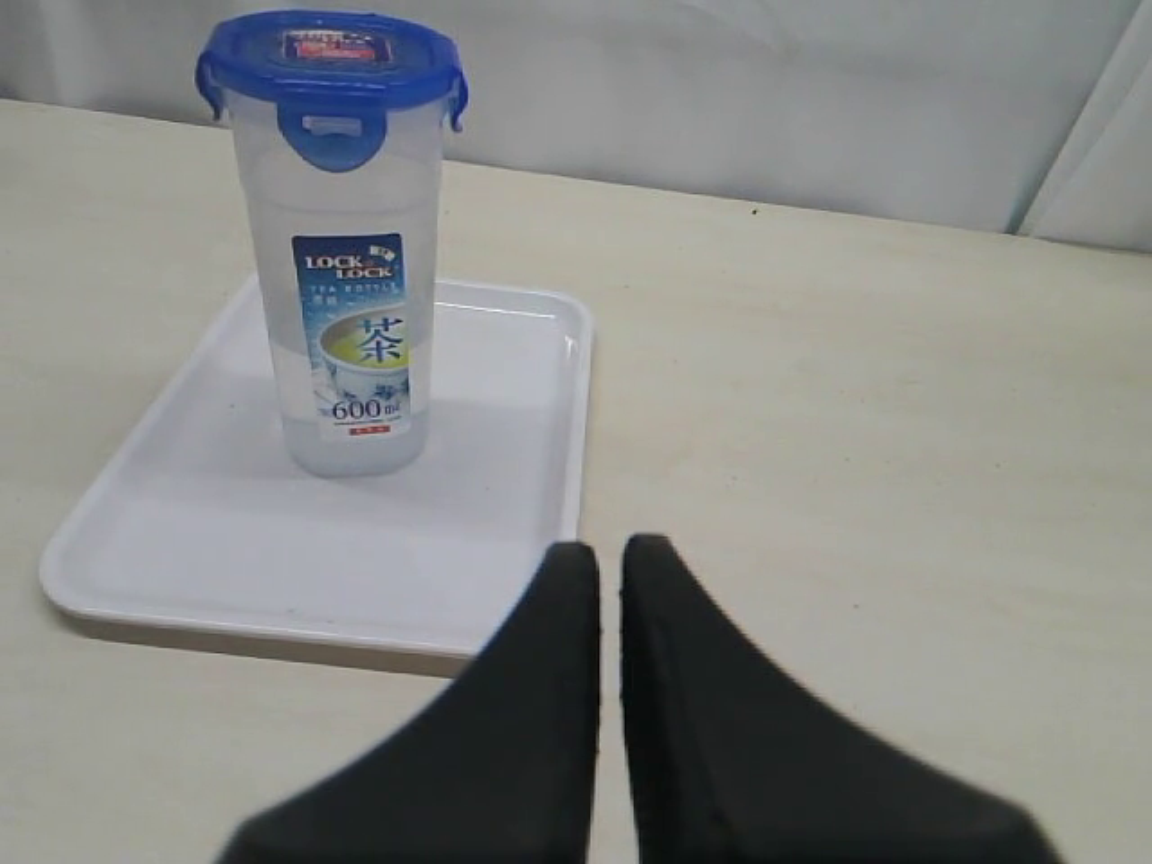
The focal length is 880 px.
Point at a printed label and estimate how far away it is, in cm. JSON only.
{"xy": [350, 278], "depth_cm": 31.7}
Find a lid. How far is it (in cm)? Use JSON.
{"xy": [362, 67], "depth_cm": 27.8}
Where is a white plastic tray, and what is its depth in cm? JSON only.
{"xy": [202, 531], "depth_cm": 35.8}
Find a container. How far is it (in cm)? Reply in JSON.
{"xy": [337, 99], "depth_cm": 26.8}
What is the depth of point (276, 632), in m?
0.314
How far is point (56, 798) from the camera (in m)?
0.268
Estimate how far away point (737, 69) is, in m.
0.643
